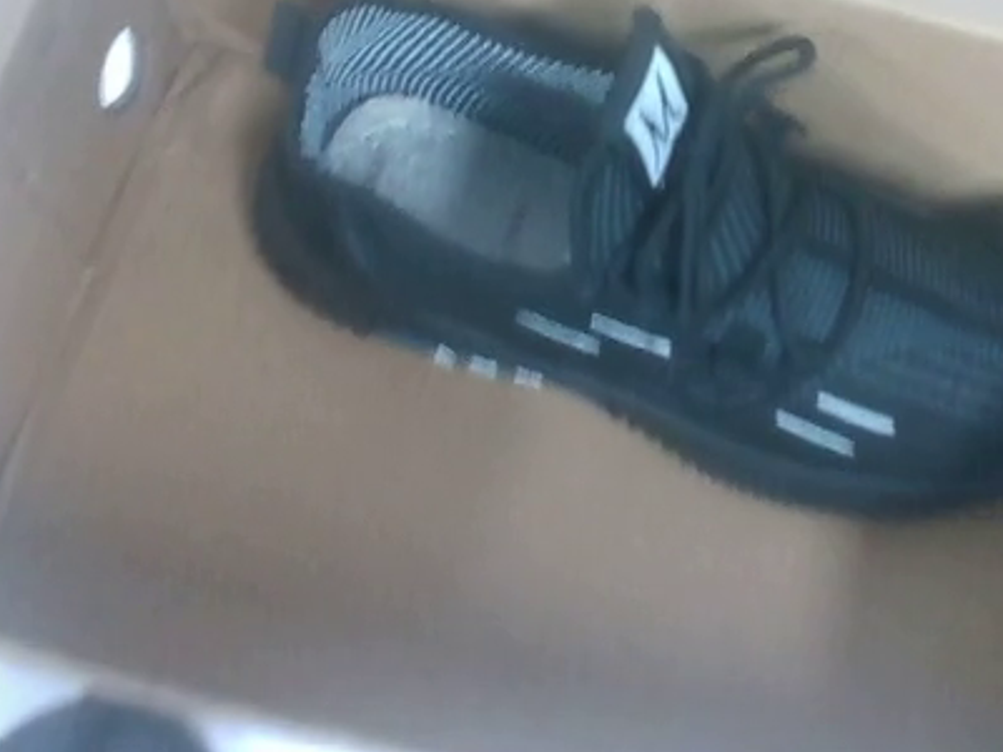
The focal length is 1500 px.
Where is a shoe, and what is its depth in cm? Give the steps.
Position in the image: (530, 206)
Opposite edges: (615, 414), (765, 45)
Size in pixels = sqrt((765 - 615)^2 + (414 - 45)^2) = 398 px
Physical size ≈ 11.4 cm
Distance from the camera = focal length * physical size / size in pixels = 1500 * 11.4 / 398 = 43.0 cm
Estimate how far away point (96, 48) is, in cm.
43.0
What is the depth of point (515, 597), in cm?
42.4
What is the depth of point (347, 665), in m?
0.413
